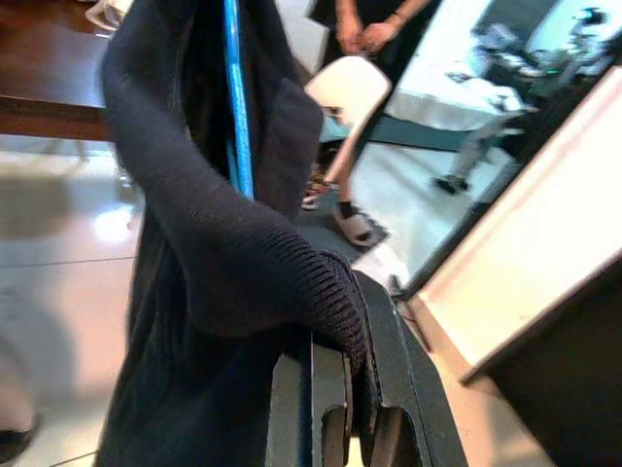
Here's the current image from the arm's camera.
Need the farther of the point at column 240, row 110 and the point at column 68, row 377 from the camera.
The point at column 68, row 377.
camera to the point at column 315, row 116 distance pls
6.8 inches.
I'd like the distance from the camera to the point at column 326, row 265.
3.1 inches.
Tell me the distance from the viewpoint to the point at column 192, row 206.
3.5 inches.
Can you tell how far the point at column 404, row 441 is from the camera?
2.5 inches.
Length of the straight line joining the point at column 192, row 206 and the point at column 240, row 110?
3.0 inches.
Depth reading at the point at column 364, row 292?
3.3 inches.
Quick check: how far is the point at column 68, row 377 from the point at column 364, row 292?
39.9 inches.
